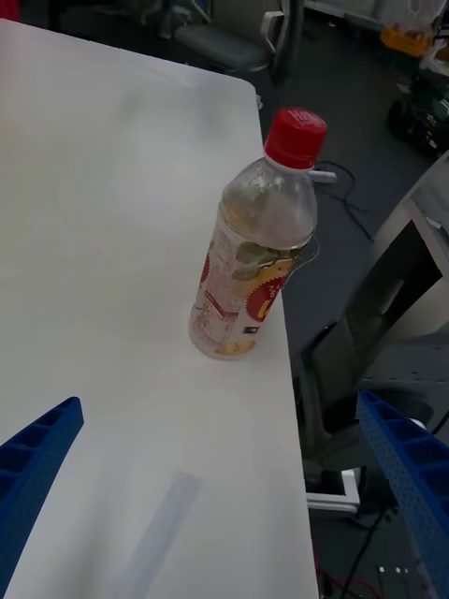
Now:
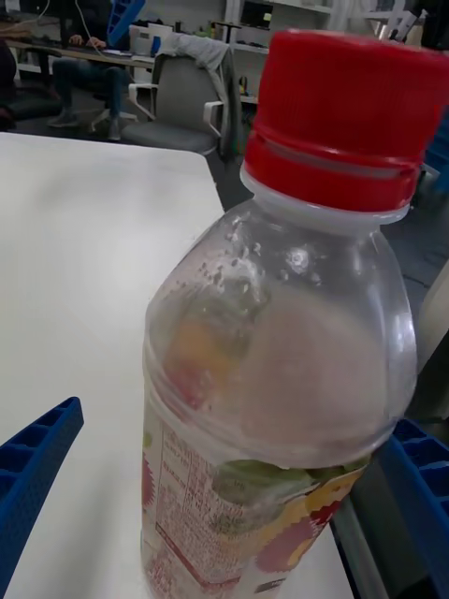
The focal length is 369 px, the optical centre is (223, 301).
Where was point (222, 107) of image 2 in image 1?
[282, 18]
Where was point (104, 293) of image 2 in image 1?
[169, 192]
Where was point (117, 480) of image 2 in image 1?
[176, 294]
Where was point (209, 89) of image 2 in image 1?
out of view
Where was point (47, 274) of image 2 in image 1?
[131, 173]
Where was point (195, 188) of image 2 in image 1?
[242, 117]
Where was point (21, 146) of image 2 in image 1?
[101, 56]
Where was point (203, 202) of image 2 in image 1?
[247, 131]
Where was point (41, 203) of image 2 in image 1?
[122, 115]
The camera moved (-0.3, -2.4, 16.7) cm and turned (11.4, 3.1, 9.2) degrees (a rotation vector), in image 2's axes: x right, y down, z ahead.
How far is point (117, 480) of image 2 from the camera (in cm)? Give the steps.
Same point in image 1: (176, 294)
Lens distortion: small
With the camera's turn undone = (176, 294) rotated by (-11.4, -3.1, -9.2) degrees = (160, 378)
Parallax in y = 378 - 480 = -102 px
Pixels from centre = 378 - 301 = 77 px
Depth = (focal length × move down - pixels from centre × move ahead) / parallax = (369 × (-2.4) - 77 × 16.7) / (-102) = (-885.6 - 1285.9) / (-102) = -2171.5 / (-102) = 21.3 cm
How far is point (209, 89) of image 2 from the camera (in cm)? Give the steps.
Same point in image 1: out of view, so can't triangulate
Estimated depth ≈ 220.6 cm
